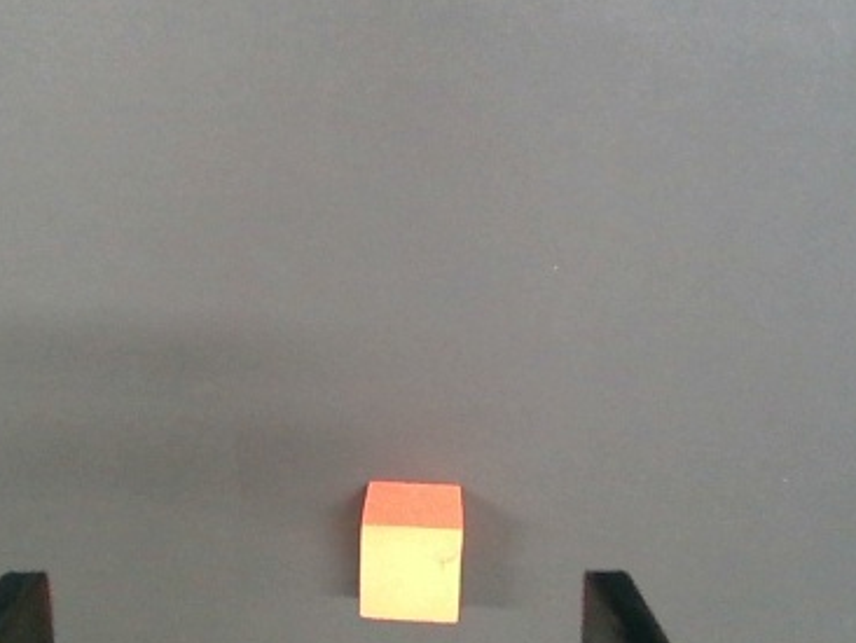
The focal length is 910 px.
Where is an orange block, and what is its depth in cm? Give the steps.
Pixel: (412, 520)
Endpoints: (411, 482), (411, 620)
Size in pixels = 620 - 482 = 138 px
Real size ≈ 8.4 cm
Depth = focal length × real size / size in pixels = 910 × 8.4 / 138 = 55.4 cm
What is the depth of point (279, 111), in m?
0.549
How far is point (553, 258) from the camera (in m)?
0.555
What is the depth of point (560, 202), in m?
0.547
